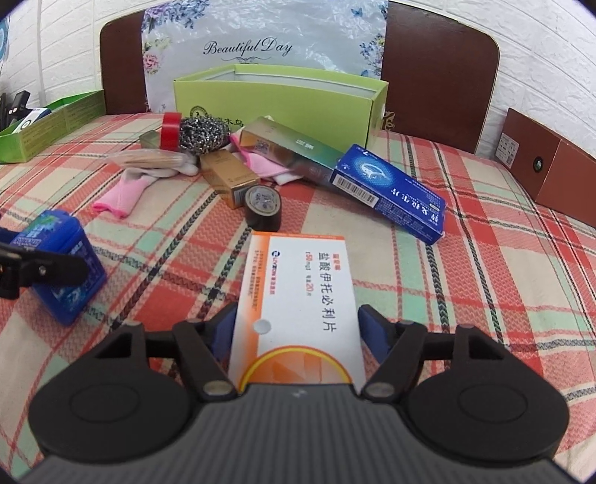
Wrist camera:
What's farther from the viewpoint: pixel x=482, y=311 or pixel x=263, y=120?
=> When pixel x=482, y=311 and pixel x=263, y=120 are compared by camera distance, the farther is pixel x=263, y=120.
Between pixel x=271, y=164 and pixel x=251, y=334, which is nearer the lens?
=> Between pixel x=251, y=334 and pixel x=271, y=164, the lens is nearest to pixel x=251, y=334.
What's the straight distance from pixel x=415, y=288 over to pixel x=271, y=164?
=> The real-world distance between pixel x=415, y=288 and pixel x=271, y=164 is approximately 0.179 m.
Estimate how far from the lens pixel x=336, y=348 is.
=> Pixel x=336, y=348 lies at roughly 0.116 m from the camera.
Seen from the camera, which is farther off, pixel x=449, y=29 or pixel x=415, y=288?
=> Between pixel x=449, y=29 and pixel x=415, y=288, the more distant from the lens is pixel x=449, y=29.
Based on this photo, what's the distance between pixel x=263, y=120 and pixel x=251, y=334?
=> Pixel x=263, y=120 and pixel x=251, y=334 sit about 0.235 m from each other.
